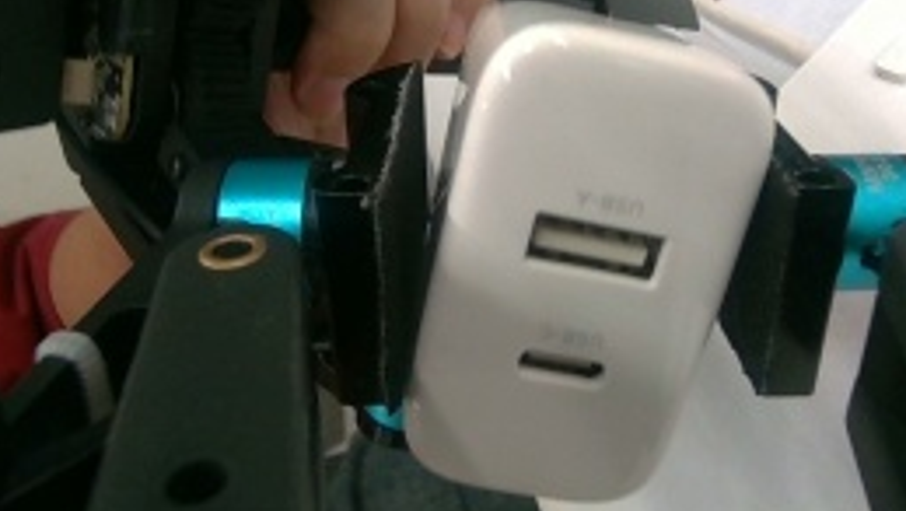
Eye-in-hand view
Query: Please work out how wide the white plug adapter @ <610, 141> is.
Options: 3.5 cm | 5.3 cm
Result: 3.5 cm
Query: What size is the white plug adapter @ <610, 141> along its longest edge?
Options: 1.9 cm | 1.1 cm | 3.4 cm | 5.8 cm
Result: 5.8 cm
